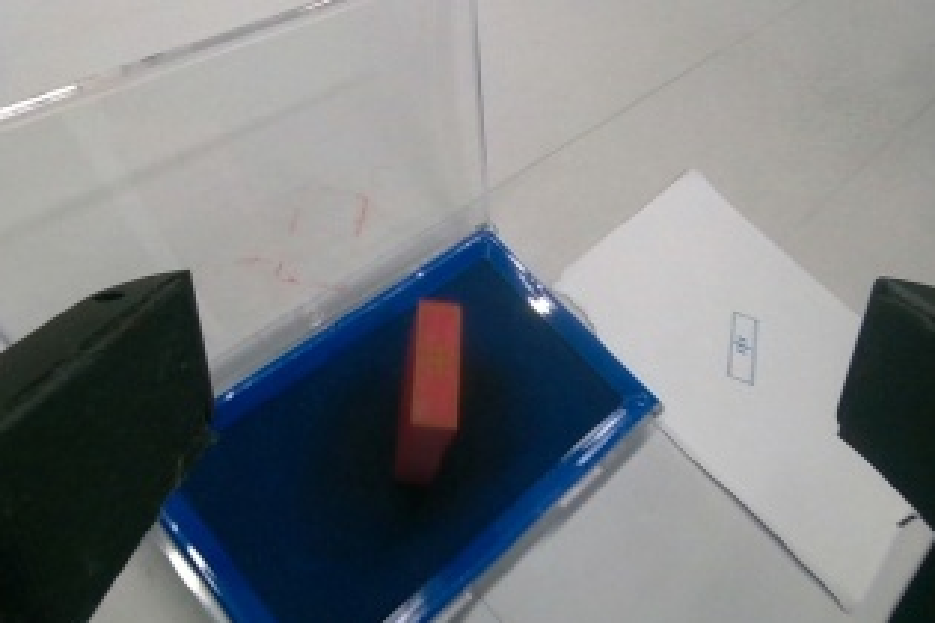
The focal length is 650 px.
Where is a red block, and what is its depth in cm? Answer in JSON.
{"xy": [434, 348], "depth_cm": 14.8}
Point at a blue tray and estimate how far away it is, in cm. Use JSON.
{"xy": [333, 556], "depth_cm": 16.3}
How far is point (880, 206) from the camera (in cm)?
30.0
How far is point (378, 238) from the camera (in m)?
0.215
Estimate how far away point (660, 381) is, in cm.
22.7
